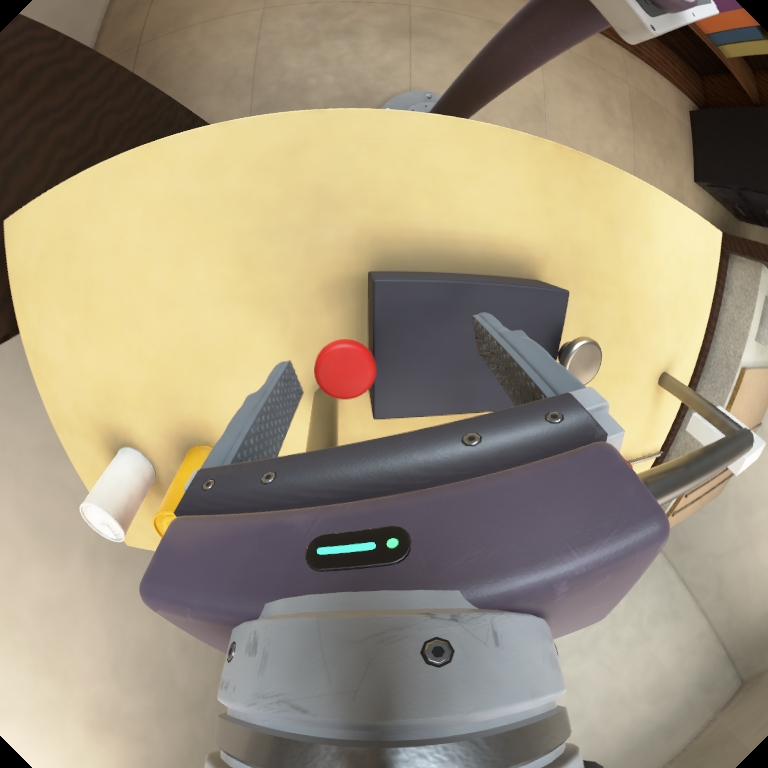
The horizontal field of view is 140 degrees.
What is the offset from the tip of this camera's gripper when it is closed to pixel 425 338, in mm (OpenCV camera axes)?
(30, -15, 37)

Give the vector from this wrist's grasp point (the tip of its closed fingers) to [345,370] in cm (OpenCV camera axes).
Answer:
(-2.4, 0.9, 1.0)

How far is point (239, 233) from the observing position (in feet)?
0.700

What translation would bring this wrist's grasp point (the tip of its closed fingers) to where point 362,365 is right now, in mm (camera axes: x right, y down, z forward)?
(-13, 6, 10)

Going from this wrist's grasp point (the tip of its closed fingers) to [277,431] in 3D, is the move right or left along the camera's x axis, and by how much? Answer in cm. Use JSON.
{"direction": "left", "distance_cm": 5.2}

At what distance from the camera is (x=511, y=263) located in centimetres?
25.1

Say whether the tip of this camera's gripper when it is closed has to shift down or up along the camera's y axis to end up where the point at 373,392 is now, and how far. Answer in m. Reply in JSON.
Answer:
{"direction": "down", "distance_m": 0.024}

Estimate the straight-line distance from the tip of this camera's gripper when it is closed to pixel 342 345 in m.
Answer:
0.026

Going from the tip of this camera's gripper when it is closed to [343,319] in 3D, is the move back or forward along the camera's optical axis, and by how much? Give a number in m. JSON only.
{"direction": "forward", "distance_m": 0.074}

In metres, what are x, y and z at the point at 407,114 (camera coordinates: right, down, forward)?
(0.019, -0.213, 0.184)

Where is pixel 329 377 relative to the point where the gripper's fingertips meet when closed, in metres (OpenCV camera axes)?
(-0.034, 0.013, 0.011)

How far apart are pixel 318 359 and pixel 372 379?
0.121 ft

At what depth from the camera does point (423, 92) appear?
2.362 ft

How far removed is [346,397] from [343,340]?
0.038 metres

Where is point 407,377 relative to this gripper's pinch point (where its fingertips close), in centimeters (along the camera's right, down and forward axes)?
(1.8, 1.2, 4.9)

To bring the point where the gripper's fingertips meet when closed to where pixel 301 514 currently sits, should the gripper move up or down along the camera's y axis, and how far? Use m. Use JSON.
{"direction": "down", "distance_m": 0.044}

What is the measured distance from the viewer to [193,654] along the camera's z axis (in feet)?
4.056

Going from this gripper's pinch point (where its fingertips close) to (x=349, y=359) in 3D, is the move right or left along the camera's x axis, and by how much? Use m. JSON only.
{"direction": "left", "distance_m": 0.021}

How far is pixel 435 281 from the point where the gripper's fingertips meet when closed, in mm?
66

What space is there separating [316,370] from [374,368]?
3.7 cm
